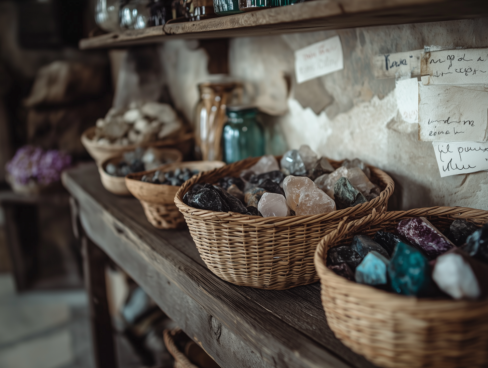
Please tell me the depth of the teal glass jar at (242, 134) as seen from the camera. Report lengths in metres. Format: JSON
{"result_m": 1.049}
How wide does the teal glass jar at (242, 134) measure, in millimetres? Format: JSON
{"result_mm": 87}
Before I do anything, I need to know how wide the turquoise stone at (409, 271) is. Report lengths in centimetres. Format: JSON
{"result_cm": 4.5}
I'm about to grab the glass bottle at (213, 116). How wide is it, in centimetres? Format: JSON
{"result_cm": 7.3}
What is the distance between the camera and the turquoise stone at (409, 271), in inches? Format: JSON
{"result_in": 21.5}
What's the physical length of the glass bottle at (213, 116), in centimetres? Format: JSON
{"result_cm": 18.3}
